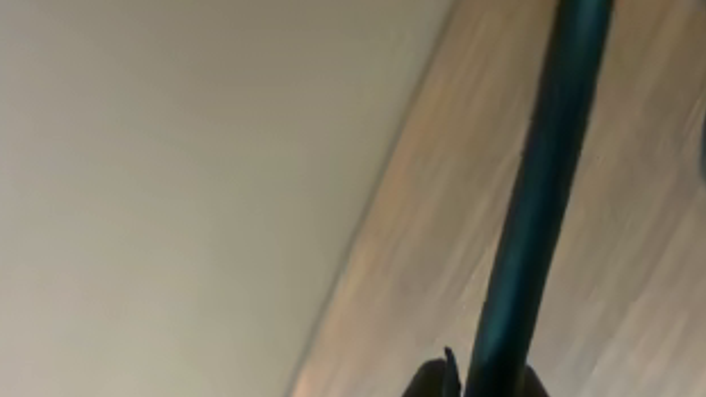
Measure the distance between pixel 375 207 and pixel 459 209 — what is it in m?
0.092

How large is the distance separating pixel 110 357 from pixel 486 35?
0.365 meters

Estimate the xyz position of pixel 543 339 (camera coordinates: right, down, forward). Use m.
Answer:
(0.135, 0.099, 0.516)

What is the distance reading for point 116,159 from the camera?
0.497 meters

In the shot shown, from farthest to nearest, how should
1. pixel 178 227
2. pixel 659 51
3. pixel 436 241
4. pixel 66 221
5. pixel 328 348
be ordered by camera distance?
pixel 328 348, pixel 436 241, pixel 178 227, pixel 66 221, pixel 659 51

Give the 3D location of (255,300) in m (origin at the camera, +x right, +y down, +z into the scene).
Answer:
(-0.075, 0.081, 0.630)

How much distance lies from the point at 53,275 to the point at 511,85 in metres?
0.337

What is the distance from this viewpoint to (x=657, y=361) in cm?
45.2

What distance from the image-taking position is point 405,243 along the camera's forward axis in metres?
0.616

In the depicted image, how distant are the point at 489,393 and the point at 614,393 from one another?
43.7 centimetres

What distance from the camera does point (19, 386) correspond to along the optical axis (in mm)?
540

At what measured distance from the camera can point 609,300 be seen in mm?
479

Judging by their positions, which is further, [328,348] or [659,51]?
[328,348]

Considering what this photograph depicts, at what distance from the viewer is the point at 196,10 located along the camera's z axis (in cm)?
47.4

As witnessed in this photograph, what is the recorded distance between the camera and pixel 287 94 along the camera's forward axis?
547 millimetres

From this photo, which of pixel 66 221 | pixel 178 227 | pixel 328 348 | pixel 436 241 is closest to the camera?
pixel 66 221

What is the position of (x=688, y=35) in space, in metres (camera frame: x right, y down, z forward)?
(0.219, -0.106, 0.446)

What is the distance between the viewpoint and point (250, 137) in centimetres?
54.7

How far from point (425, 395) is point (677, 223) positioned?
1.365 ft

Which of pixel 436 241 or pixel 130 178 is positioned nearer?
pixel 130 178

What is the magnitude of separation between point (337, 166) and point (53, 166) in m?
0.214

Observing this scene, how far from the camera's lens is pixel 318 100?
1.857ft
